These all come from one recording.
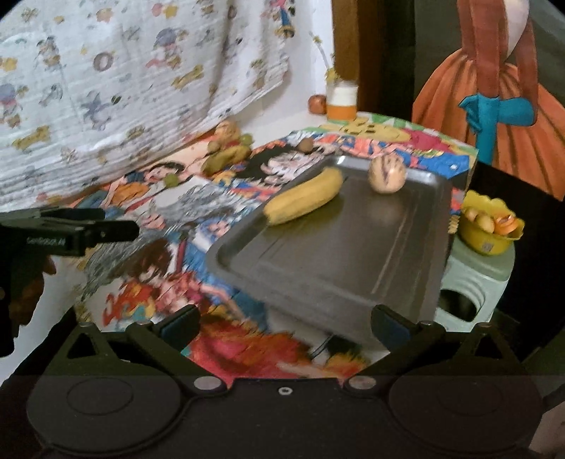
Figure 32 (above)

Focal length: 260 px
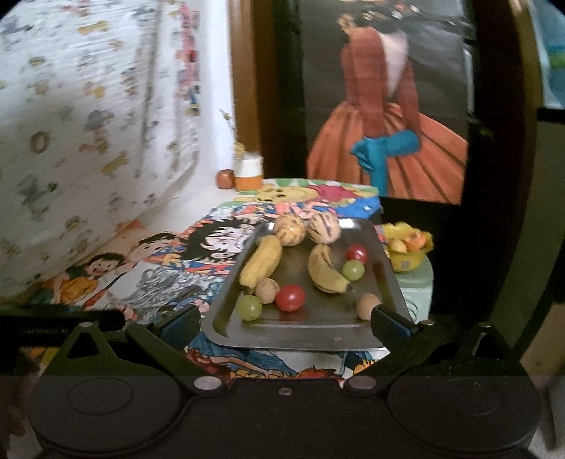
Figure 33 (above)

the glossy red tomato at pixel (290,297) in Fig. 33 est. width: 29 millimetres
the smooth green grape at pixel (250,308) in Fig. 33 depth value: 264 millimetres
